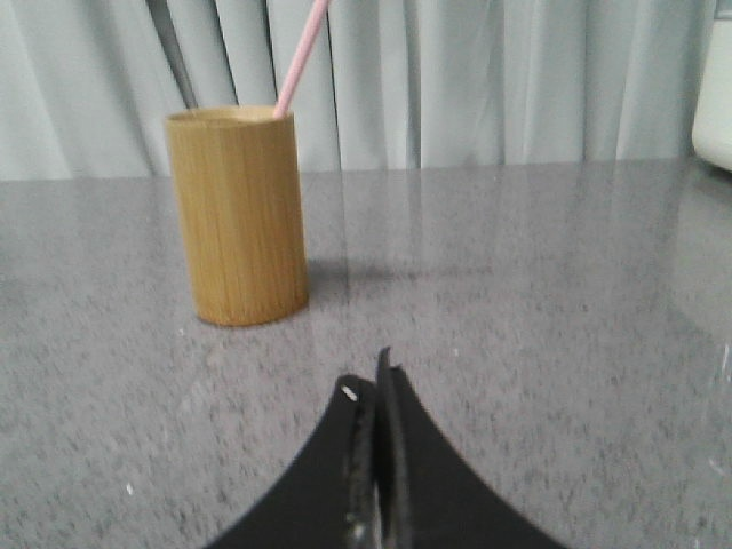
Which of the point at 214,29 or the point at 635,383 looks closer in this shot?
the point at 635,383

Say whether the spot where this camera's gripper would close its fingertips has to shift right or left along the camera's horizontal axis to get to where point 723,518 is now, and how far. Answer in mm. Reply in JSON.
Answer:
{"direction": "right", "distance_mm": 133}

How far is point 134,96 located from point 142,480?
0.629 metres

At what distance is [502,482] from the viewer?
236 mm

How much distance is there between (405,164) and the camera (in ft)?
2.500

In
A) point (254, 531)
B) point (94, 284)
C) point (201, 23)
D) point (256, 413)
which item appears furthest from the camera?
point (201, 23)

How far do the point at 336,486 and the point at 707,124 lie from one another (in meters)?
0.684

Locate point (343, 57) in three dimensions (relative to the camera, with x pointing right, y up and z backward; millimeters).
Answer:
(-24, 256, -712)

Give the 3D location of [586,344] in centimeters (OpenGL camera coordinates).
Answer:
(13.1, -4.9, -33.1)

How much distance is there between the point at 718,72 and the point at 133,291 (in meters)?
0.611

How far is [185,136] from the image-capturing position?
1.072 feet

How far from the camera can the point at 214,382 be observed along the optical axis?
12.41 inches

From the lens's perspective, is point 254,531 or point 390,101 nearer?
point 254,531

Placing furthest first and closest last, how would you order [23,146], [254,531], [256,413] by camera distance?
[23,146] > [256,413] > [254,531]

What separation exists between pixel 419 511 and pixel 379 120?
716 mm

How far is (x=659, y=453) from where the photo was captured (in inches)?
9.71

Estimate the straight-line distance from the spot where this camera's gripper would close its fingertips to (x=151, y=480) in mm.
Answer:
175

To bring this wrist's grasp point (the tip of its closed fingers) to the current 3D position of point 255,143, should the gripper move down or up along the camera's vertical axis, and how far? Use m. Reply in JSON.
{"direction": "up", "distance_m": 0.100}

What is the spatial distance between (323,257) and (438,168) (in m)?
0.328

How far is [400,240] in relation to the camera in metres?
0.510

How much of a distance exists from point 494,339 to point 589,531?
0.141 metres

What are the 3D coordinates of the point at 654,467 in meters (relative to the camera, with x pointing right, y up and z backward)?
(0.123, -0.087, -0.239)

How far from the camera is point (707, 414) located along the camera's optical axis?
0.880 feet

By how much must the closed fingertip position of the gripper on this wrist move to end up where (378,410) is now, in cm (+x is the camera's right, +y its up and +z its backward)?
(0.0, 0.7, 2.1)

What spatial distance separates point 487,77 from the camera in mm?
709

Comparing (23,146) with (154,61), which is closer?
(154,61)

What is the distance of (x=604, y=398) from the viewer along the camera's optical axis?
0.930 feet
